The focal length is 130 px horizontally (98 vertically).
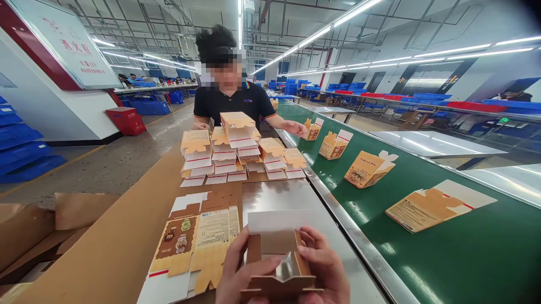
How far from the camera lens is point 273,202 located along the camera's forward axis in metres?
0.403

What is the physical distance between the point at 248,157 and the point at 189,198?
9.88 inches

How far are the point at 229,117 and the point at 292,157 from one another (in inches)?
12.04

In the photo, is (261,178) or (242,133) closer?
(242,133)

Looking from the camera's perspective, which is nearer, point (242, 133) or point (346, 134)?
point (242, 133)

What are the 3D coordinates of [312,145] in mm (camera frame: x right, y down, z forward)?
(291, -59, 846)

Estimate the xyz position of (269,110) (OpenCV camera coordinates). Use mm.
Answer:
(17, -382, 904)

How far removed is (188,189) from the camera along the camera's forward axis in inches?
16.72

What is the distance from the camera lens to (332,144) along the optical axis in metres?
0.588

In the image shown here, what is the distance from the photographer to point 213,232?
29.4cm

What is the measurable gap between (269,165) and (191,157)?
0.254 meters

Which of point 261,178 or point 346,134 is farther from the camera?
point 346,134

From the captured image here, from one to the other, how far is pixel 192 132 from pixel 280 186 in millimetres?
376

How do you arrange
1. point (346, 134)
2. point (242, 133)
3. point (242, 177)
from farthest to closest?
point (346, 134)
point (242, 177)
point (242, 133)

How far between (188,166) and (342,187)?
57.9cm

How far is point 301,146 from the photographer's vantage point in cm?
82.5

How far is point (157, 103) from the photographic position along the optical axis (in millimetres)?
3339

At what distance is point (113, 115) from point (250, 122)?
9.263 feet

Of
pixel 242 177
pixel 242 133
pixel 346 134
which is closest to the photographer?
pixel 242 133

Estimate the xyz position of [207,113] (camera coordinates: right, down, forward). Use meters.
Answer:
(-0.386, -0.332, 0.846)

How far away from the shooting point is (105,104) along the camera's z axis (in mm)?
1888

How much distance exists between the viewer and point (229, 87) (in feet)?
2.286

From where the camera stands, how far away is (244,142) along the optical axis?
369 mm
